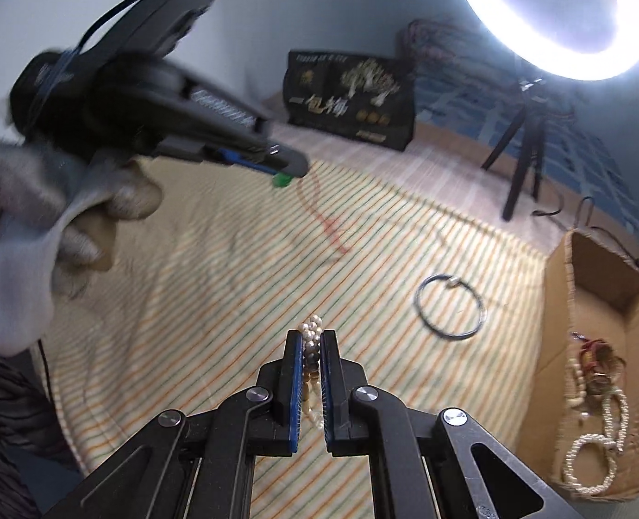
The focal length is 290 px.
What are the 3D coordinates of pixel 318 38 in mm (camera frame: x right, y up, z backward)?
(2, 595, -596)

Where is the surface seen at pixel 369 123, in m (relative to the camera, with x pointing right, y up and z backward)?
(0.082, 0.221, -0.421)

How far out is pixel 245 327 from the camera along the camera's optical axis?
0.776ft

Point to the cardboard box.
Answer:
(562, 327)

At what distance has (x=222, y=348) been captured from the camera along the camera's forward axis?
0.22 meters

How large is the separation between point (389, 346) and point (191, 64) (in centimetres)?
55.1

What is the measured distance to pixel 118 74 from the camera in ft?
0.21

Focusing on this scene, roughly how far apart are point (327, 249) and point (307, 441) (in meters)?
0.18

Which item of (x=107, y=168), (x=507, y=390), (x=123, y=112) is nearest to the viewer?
(x=123, y=112)

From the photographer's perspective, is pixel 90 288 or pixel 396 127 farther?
pixel 396 127

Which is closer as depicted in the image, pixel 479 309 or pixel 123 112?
pixel 123 112

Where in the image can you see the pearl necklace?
[311, 365]

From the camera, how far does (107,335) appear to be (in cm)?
22.7

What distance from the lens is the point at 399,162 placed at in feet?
1.33

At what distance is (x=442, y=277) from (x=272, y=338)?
0.17 meters

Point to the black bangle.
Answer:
(451, 307)

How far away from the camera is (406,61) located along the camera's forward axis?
0.34 metres

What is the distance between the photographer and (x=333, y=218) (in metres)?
0.32

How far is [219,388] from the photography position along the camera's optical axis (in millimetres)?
200

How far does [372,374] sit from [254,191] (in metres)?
0.26
